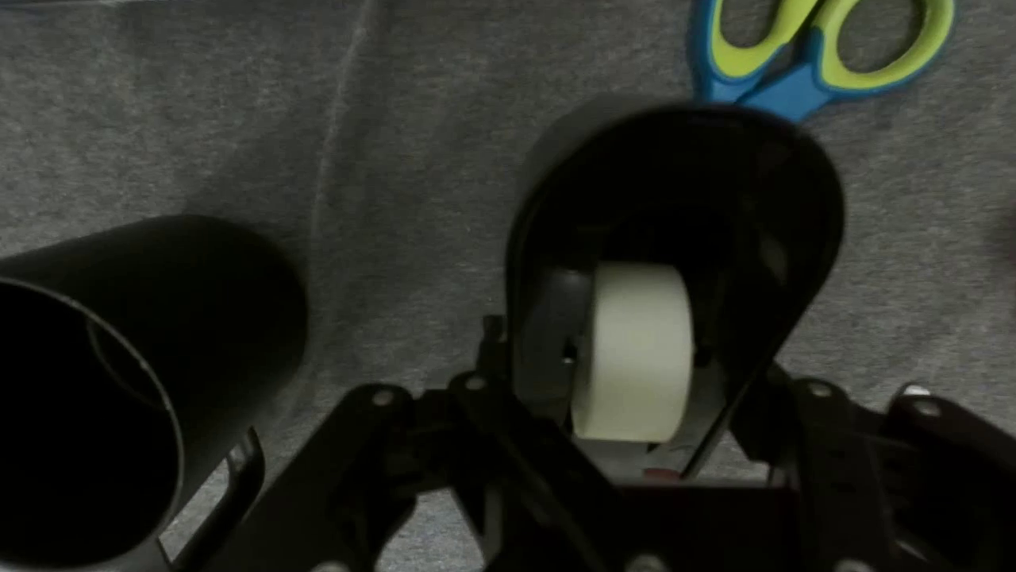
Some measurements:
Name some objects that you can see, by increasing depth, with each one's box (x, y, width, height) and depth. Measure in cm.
1. white tape roll: [572, 262, 122, 181], 11.7 cm
2. black mug: [0, 216, 307, 354], 18.0 cm
3. blue and green scissors: [692, 0, 264, 122], 20.0 cm

